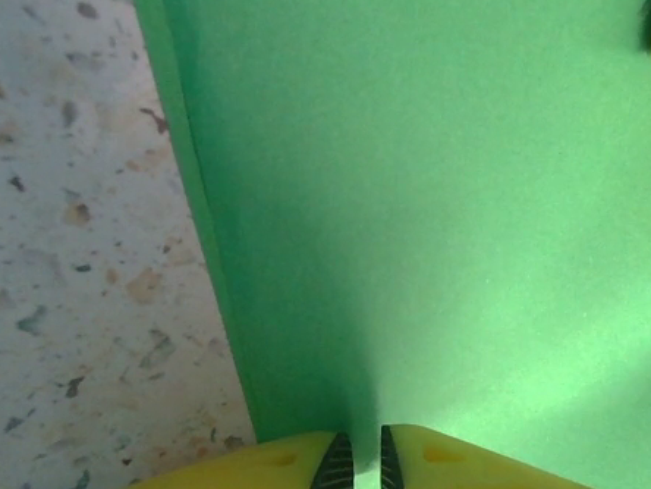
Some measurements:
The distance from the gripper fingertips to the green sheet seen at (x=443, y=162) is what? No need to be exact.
Around 5cm to the green sheet.

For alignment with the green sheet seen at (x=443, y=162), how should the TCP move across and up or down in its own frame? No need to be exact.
The gripper should go 1cm to the right and 5cm up.

